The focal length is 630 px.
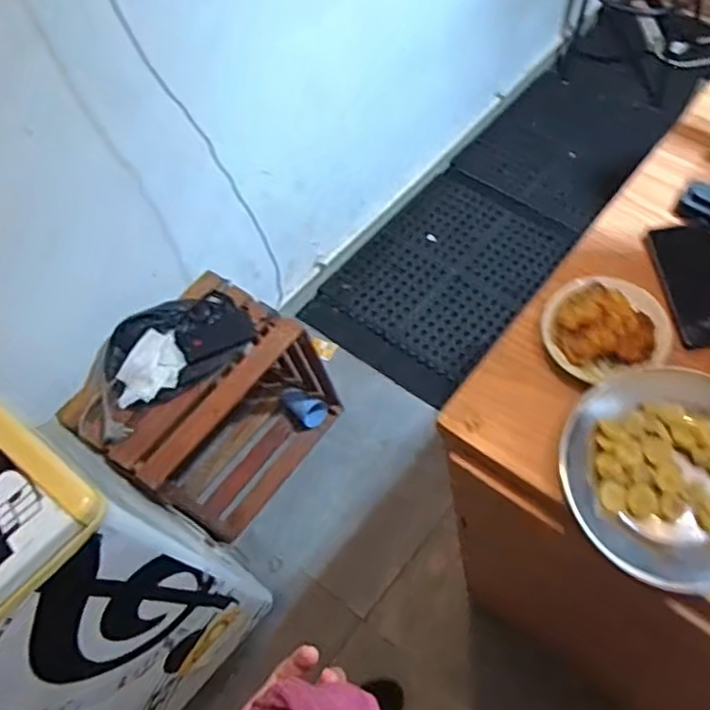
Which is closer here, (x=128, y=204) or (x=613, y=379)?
(x=613, y=379)

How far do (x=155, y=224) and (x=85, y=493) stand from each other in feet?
3.031

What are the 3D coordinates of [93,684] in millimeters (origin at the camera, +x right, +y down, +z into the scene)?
(-418, 555, 1136)

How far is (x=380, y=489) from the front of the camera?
166.7 cm

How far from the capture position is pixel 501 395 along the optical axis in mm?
639

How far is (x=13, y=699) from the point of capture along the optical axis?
99.3cm

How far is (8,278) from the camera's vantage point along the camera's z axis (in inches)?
59.98

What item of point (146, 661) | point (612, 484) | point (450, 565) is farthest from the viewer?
point (450, 565)

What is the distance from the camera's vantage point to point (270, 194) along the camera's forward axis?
5.774ft

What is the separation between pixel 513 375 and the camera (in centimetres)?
64.4

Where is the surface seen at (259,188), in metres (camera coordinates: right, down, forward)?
(-0.217, -0.416, 1.713)

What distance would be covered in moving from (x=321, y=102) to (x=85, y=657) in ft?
4.566

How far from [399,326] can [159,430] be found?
80.7cm

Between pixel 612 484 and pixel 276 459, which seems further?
pixel 276 459

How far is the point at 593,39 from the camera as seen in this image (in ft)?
8.230

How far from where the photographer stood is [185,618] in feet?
4.111

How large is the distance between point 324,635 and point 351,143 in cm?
134.8

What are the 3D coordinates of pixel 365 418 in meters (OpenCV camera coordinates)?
(0.049, 0.186, 1.805)

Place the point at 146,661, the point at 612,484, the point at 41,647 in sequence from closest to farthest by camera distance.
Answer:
the point at 612,484, the point at 41,647, the point at 146,661

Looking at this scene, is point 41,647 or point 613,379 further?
point 41,647

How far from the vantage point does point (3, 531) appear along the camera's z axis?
878 mm

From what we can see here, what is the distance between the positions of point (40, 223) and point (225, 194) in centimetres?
38.4

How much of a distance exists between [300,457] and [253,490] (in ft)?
0.487
